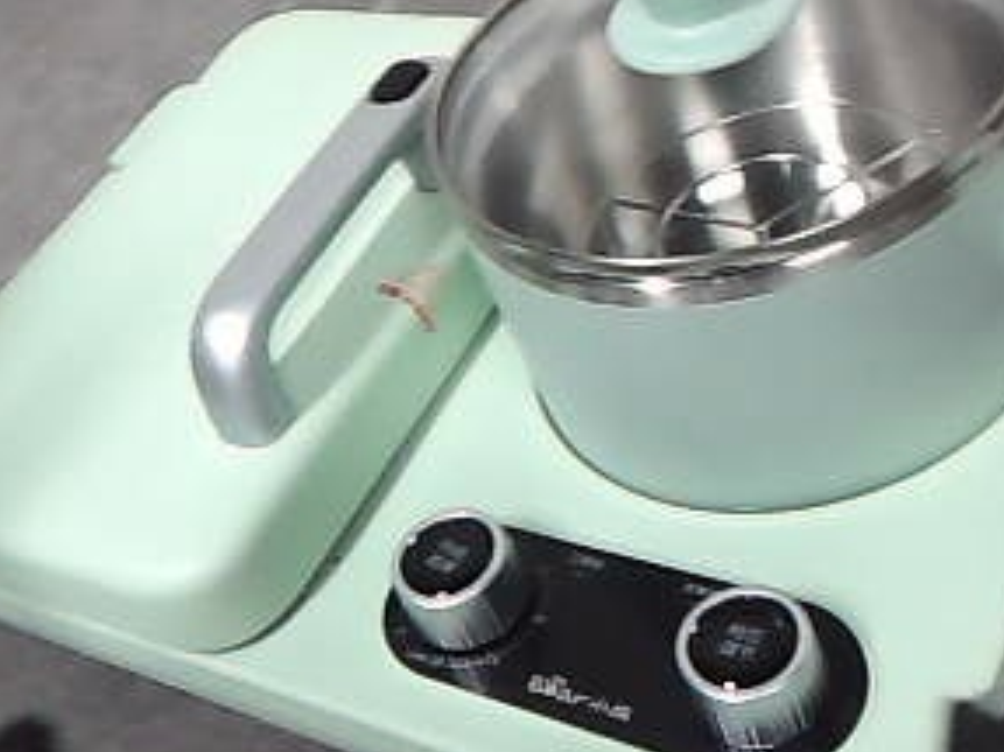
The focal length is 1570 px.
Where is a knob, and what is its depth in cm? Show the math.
Location: (750, 659)
Edge pixels: (718, 593), (790, 737)
Span in pixels = √((790 - 718)² + (737 - 593)²) = 161 px
Physical span ≈ 3.7 cm
Depth = focal length · physical span / span in pixels = 1570 · 3.7 / 161 = 36.1 cm
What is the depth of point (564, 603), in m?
0.41
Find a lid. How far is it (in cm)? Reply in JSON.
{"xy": [750, 82], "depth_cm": 40.0}
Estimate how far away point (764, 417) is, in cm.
38.8
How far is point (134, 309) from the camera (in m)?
0.51
